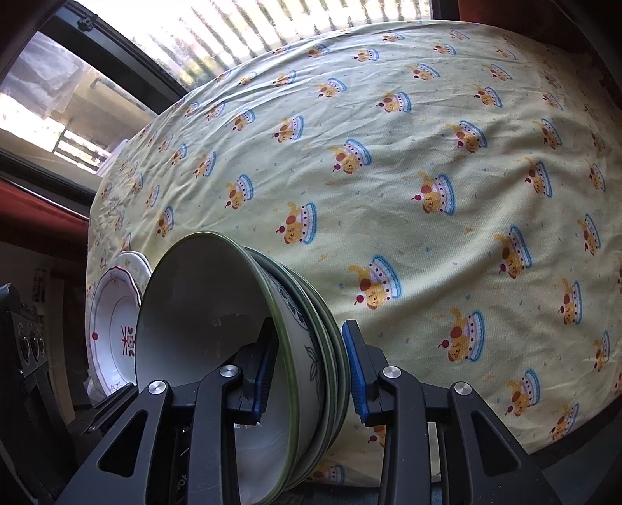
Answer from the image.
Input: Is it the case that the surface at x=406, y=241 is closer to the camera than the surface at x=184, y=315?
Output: Nope
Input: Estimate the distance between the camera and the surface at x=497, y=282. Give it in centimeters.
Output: 13.7 cm
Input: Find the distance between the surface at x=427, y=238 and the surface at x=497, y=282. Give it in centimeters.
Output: 6.6 cm
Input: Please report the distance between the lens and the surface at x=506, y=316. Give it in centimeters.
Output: 13.0 cm
